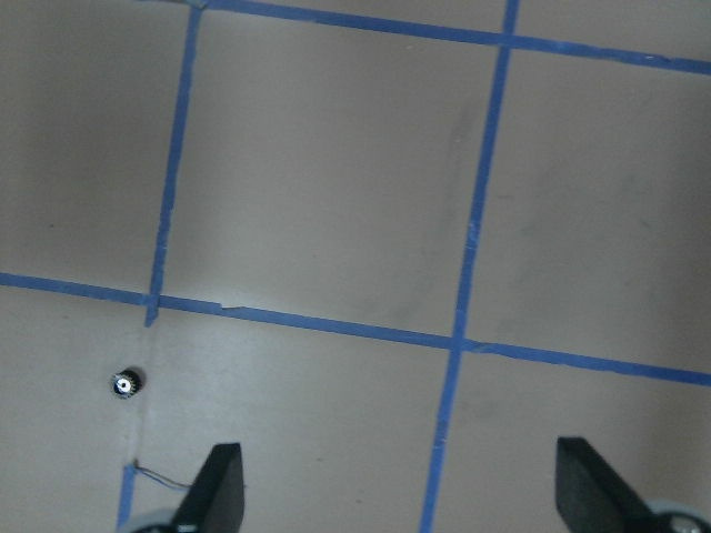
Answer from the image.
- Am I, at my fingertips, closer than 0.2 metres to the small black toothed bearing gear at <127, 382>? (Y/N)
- N
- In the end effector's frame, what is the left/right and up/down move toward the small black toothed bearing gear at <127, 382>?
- left by 0.199 metres; down by 0.064 metres
